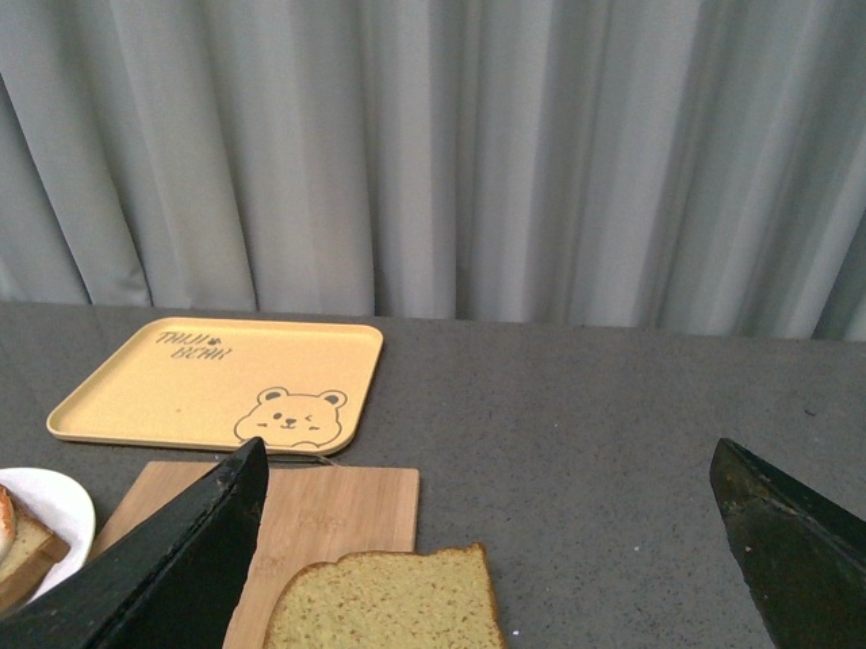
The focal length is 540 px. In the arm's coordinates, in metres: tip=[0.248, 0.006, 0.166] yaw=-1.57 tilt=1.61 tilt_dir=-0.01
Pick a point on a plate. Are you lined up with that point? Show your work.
Plate: at (58, 500)
Going straight down, the gripper lands: below the picture
Gap right in the picture ≈ -0.306 m
Gap up in the picture ≈ 0.229 m
Picture right, in the arm's axes = (cos(yaw), sin(yaw)) = (cos(-1.57), sin(-1.57)) = (0.001, -1.000)
Picture up, in the arm's axes = (-sin(yaw), cos(yaw)) = (1.000, 0.001)
Move = gap right · picture right + gap up · picture up = -0.306 · (0.001, -1.000) + 0.229 · (1.000, 0.001) = (0.229, 0.306) m
New position = tip + move = (0.248, 0.006) + (0.229, 0.306) = (0.477, 0.312) m
Distance to move = √(0.229² + 0.306²) = 0.382 m
Lined up (within 0.02 m)? 0.382 ≥ 0.02, so no
